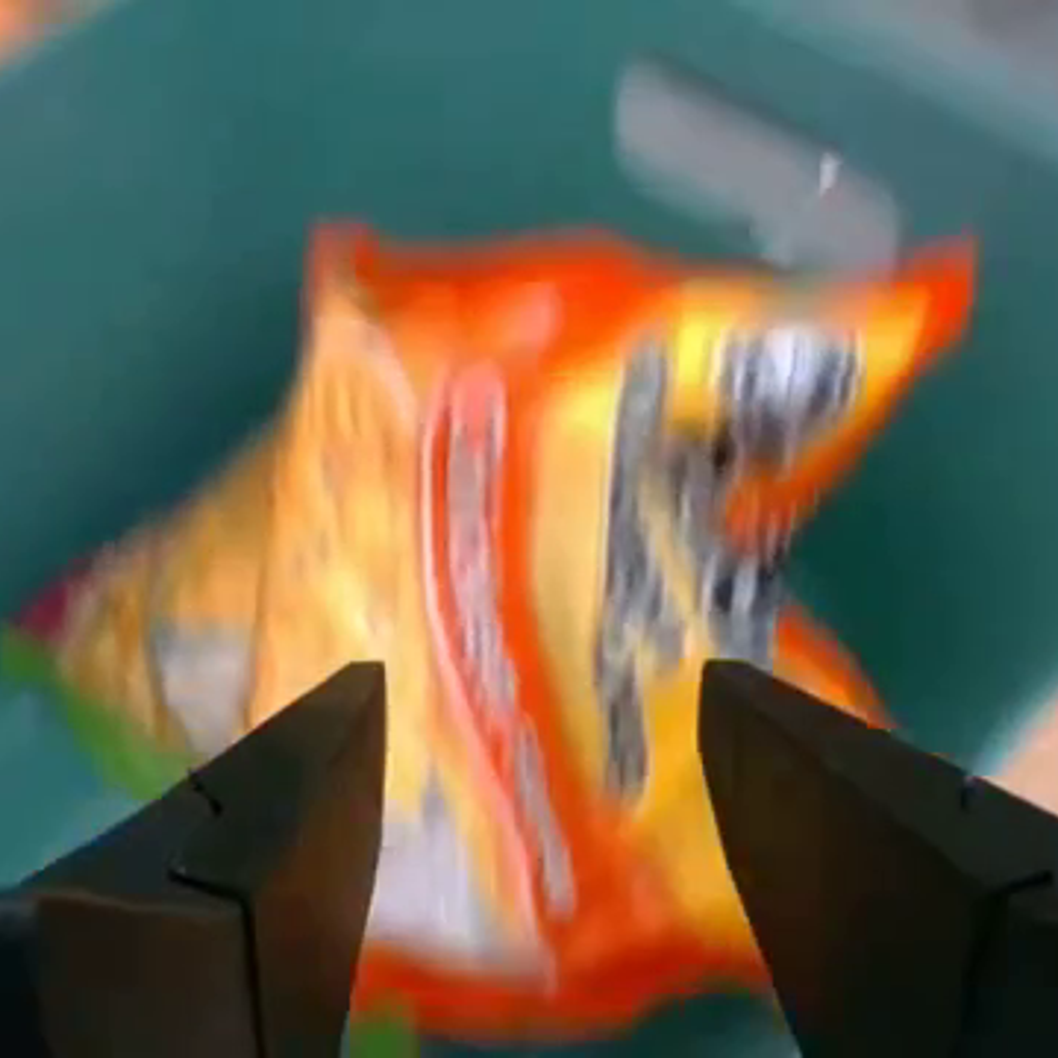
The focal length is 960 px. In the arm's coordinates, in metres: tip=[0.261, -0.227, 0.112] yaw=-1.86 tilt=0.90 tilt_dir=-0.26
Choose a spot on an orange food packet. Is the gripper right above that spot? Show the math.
Orange food packet: pixel (565, 559)
Going straight down, the gripper lands at: (529, 780)
Error right in the image ≈ 0.006 m
Error up in the image ≈ 0.028 m
Image right, in the arm's axes = (cos(yaw), sin(yaw)) = (cos(-1.86), sin(-1.86)) = (-0.285, -0.958)
Image up, in the arm's axes = (-sin(yaw), cos(yaw)) = (0.958, -0.285)
Move = error right · image right + error up · image up = 0.006 · (-0.285, -0.958) + 0.028 · (0.958, -0.285) = (0.025, -0.014) m
Goal = tip + move = (0.261, -0.227) + (0.025, -0.014) = (0.286, -0.241) m
Distance to move = √(0.025² + (-0.014)²) = 0.029 m
Lined up (within 0.02 m)? 0.029 ≥ 0.02, so no
